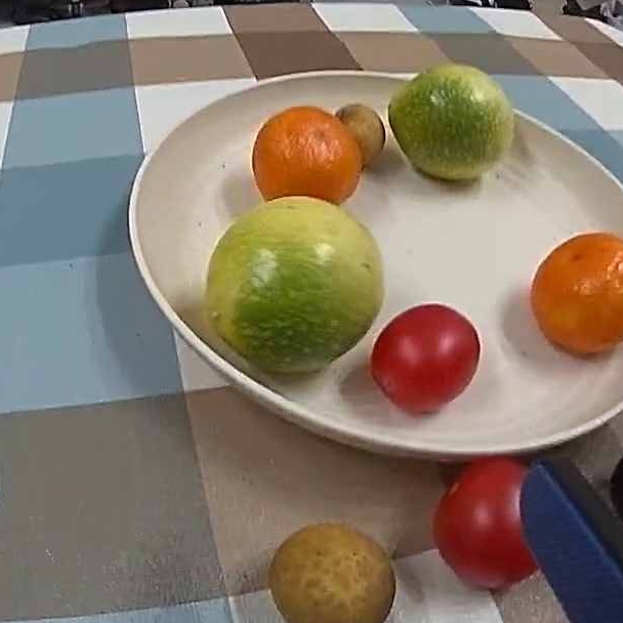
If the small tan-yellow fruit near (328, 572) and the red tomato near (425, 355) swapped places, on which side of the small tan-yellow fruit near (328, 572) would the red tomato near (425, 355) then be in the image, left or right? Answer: Left
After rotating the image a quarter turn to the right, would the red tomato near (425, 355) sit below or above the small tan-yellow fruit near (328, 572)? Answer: Below
